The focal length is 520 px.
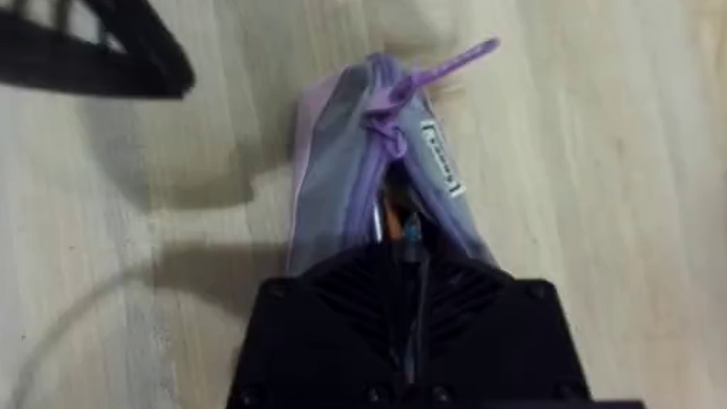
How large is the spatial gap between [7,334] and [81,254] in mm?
49

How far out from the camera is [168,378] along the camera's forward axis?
0.273 metres

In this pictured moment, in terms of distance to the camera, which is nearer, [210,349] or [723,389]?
[210,349]

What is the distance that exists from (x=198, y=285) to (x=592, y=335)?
0.235 m

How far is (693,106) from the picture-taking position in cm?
34.4

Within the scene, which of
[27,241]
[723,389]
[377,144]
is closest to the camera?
[377,144]

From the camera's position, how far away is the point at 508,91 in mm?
320

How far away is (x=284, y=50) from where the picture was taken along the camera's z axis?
297mm

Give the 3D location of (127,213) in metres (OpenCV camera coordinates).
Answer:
(-0.120, 0.004, 0.276)

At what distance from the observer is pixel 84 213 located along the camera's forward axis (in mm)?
272

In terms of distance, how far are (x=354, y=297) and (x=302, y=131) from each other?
137 millimetres

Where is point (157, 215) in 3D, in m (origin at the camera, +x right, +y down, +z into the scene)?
(-0.106, 0.006, 0.278)

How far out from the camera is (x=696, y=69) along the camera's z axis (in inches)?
13.66

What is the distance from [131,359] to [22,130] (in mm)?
126

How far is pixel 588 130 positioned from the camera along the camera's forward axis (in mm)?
328

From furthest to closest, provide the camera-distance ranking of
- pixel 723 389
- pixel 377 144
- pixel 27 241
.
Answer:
pixel 723 389 > pixel 27 241 > pixel 377 144

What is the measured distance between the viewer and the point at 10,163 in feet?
0.881

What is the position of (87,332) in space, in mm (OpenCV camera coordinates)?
(-136, 64, 268)

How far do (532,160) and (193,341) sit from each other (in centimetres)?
22.1

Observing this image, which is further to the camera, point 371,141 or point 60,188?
point 60,188

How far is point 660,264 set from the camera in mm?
329

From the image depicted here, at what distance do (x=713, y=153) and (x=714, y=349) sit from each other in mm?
134
